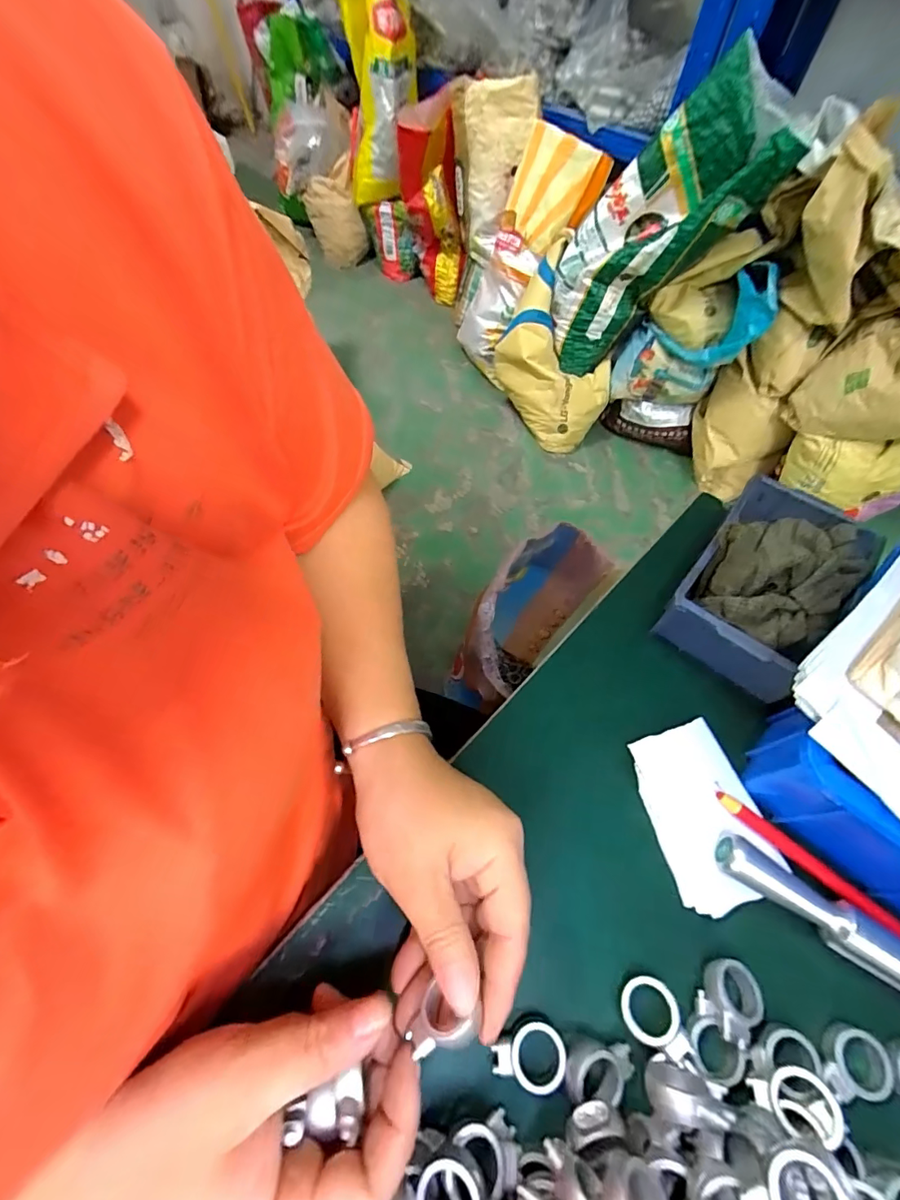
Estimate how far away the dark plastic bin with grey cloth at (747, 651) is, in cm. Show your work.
Endpoints: (826, 504), (714, 673)
True size ~ 14.2 cm
Size in the image = sqrt((826 - 714)**2 + (673 - 504)**2) = 203 px
Focal length ~ 460 px
Distance from the camera = focal length * true size / size in the image = 460 * 14.2 / 203 = 32.2 cm
